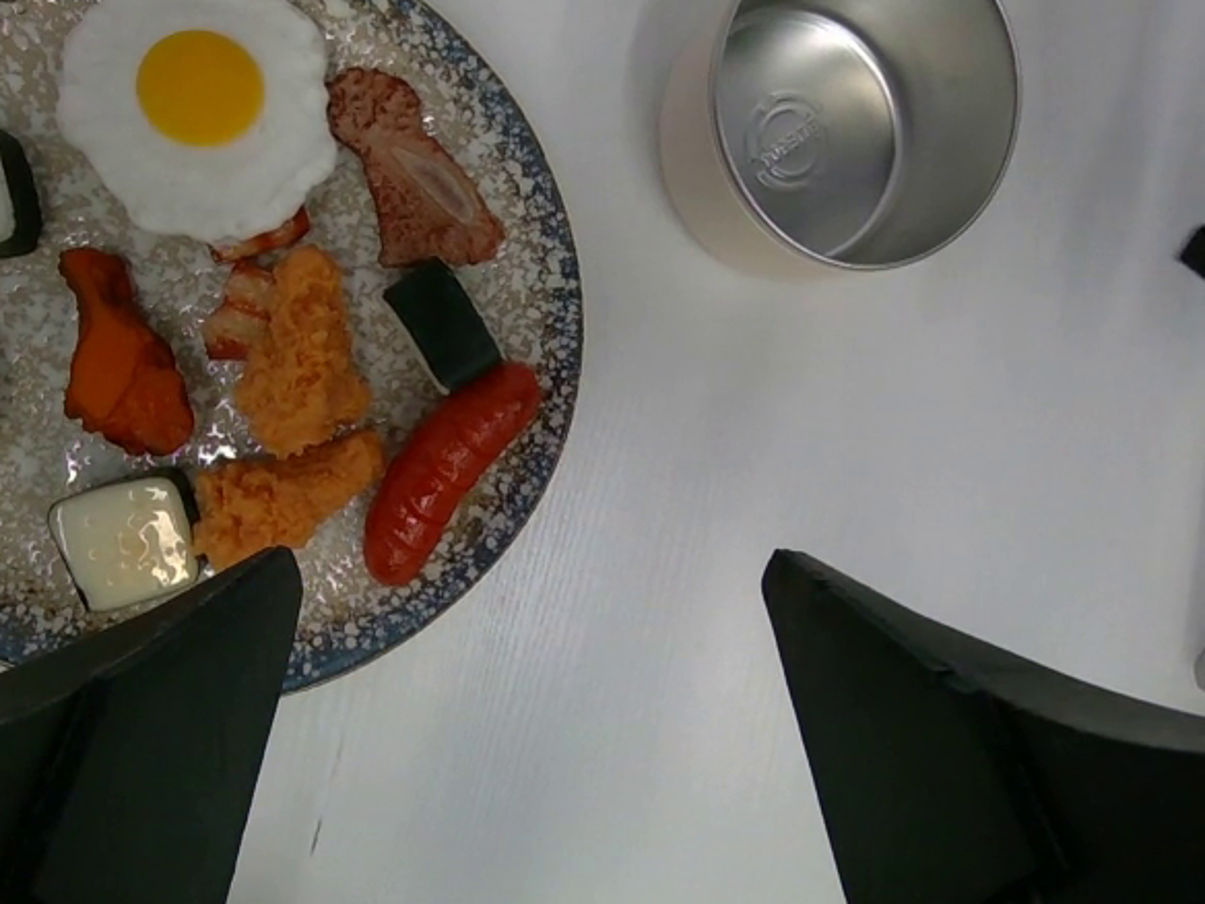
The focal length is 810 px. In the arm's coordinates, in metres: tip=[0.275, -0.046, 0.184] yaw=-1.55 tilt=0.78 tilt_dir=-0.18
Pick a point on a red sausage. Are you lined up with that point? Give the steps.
Red sausage: at (483, 417)
Going straight down, the gripper lands at: (461, 480)
Offset right in the picture: about 0.007 m
Offset up in the picture: about 0.023 m
Picture right, in the arm's axes = (cos(yaw), sin(yaw)) = (cos(-1.55), sin(-1.55)) = (0.021, -1.000)
Picture up, in the arm's axes = (-sin(yaw), cos(yaw)) = (1.000, 0.021)
Move = offset right * picture right + offset up * picture up = 0.007 * (0.021, -1.000) + 0.023 * (1.000, 0.021) = (0.023, -0.007) m
New position = tip + move = (0.275, -0.046) + (0.023, -0.007) = (0.298, -0.053) m
Distance to move = sqrt(0.023^2 + (-0.007)^2) = 0.024 m
Lined up (within 0.02 m)? 0.024 >= 0.02, so no
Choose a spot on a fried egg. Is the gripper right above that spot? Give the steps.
Fried egg: at (194, 98)
Going straight down, the gripper lands at: (461, 480)
Offset right in the picture: about -0.087 m
Offset up in the picture: about 0.126 m
Picture right, in the arm's axes = (cos(yaw), sin(yaw)) = (cos(-1.55), sin(-1.55)) = (0.021, -1.000)
Picture up, in the arm's axes = (-sin(yaw), cos(yaw)) = (1.000, 0.021)
Move = offset right * picture right + offset up * picture up = -0.087 * (0.021, -1.000) + 0.126 * (1.000, 0.021) = (0.124, 0.090) m
New position = tip + move = (0.275, -0.046) + (0.124, 0.090) = (0.399, 0.044) m
Distance to move = sqrt(0.124^2 + 0.090^2) = 0.153 m
Lined up (within 0.02 m)? 0.153 >= 0.02, so no
